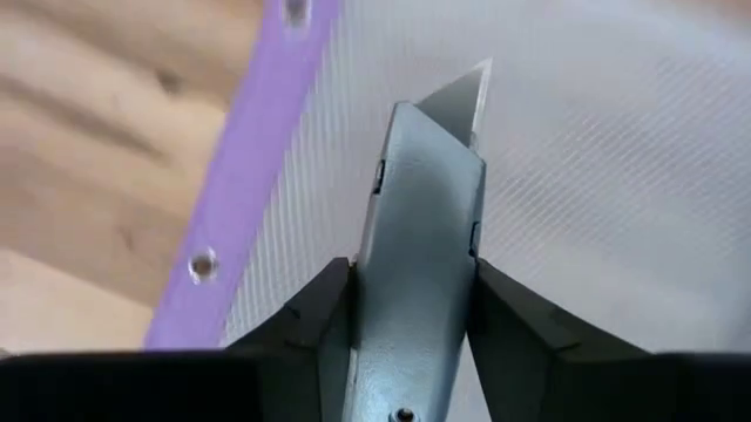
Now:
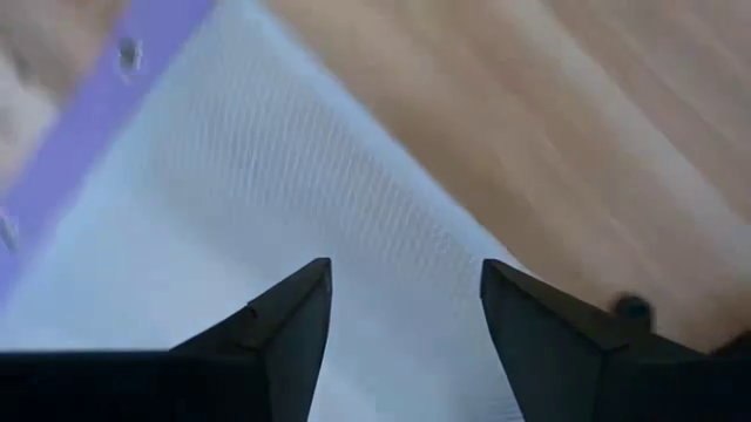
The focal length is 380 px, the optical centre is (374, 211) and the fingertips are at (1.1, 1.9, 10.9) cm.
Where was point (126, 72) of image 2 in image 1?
[293, 28]
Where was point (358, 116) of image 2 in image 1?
out of view
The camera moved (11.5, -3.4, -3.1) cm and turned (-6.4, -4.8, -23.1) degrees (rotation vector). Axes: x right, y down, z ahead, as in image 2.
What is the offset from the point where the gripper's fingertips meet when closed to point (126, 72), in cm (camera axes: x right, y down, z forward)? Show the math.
Same point in image 1: (293, 28)
Lens distortion: small
Corrected for the turn = (293, 28) rotated by (6.4, 4.8, 23.1) degrees = (412, -37)
Shift in x = 412 - 126 = 286 px
Pixels from centre = 412 - 374 = 38 px
Depth = (focal length × move right - pixels from centre × move ahead) / shift = (380 × 11.5 - 38 × (-3.1)) / 286 = (4370 - (-117.8)) / 286 = 4487.8 / 286 = 15.7 cm
Right of the camera ≈ -10.4 cm
Down from the camera ≈ -5.8 cm
From the fingertips = (right, down, depth) - fingertips = (-10.4, -5.8, 15.7) - (1.1, 1.9, 10.9) = (-11.5, -7.7, 4.8) cm
Would closing now pinch that exact spot? no
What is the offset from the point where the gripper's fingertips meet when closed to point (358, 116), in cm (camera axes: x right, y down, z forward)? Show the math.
Same point in image 1: out of view, so can't triangulate
Estimated depth ≈ 15.2 cm
Right of the camera = (x - centre x) × depth / focal length = (358 - 374) × 15.2 / 380 = -0.6 cm
Down from the camera = (y - centre y) × depth / focal length = (116 - 211) × 15.2 / 380 = -3.8 cm
From the fingertips = (right, down, depth) - fingertips = (-0.6, -3.8, 15.2) - (1.1, 1.9, 10.9) = (-1.7, -5.7, 4.3) cm
Would closing now pinch that exact spot? no
